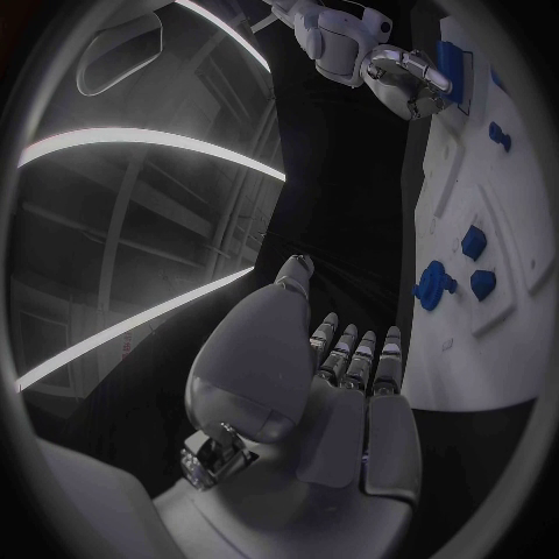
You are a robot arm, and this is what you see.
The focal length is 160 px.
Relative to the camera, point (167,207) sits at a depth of 169.2 cm.
